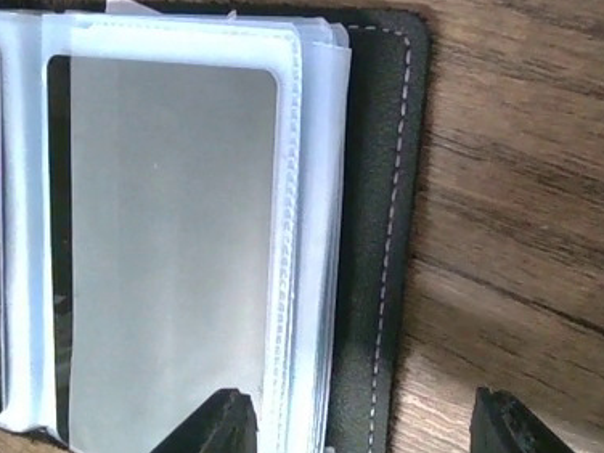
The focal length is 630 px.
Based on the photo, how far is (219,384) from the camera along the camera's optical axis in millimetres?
121

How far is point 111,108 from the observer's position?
12.1cm

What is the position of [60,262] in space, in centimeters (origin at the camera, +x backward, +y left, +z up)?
(-13.6, 5.0, -0.7)

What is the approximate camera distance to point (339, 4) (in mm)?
110

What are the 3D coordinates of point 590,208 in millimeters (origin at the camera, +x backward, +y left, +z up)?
(-99, -47, 3)

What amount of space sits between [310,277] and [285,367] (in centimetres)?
1.8

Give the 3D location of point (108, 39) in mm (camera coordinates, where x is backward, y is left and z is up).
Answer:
(-118, 36, 35)

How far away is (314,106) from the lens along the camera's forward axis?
0.334 feet

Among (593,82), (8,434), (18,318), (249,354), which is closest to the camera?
(593,82)

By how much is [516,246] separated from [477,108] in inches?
0.96

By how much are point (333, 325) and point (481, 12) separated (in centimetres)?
6.1

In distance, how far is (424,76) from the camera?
0.344ft

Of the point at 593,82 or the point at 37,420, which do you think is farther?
the point at 37,420

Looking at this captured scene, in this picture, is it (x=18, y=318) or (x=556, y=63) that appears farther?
(x=18, y=318)

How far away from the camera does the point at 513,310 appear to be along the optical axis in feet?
0.35

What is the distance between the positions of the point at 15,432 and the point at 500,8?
0.15 meters

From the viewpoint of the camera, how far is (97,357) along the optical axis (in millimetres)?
136

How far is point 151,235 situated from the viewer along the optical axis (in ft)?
0.40

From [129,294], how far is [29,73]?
0.05 m

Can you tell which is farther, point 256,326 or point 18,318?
point 18,318

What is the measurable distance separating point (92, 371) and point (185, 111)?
62 millimetres

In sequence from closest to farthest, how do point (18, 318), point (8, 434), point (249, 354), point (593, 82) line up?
point (593, 82), point (249, 354), point (18, 318), point (8, 434)

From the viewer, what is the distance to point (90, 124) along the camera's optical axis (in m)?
0.12
